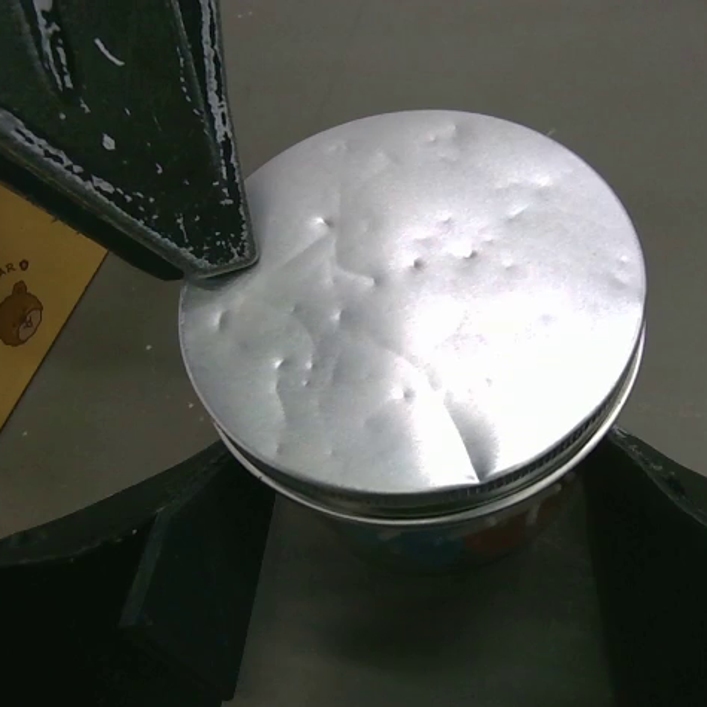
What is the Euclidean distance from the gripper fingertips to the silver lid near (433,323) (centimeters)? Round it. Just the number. 6
